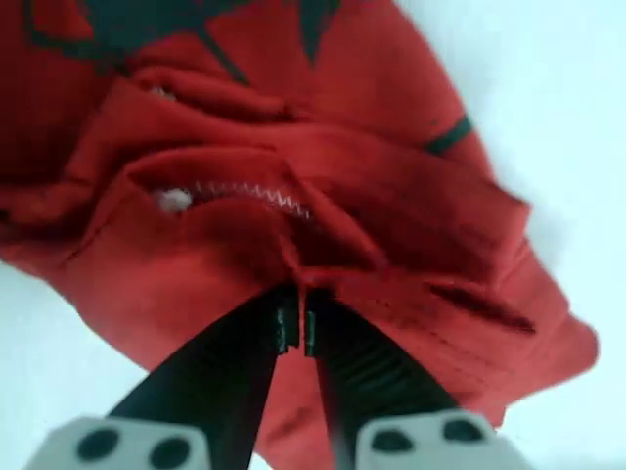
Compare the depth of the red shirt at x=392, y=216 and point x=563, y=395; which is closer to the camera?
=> The red shirt at x=392, y=216
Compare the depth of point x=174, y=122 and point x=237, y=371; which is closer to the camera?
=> Point x=237, y=371
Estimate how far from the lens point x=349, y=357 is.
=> Roughly 4.0 inches
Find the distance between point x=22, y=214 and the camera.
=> Roughly 4.7 inches
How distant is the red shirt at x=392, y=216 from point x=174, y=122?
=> Roughly 2.5 inches
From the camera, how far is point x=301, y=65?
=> Roughly 4.5 inches
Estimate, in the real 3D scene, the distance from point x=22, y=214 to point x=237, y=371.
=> Roughly 3.0 inches
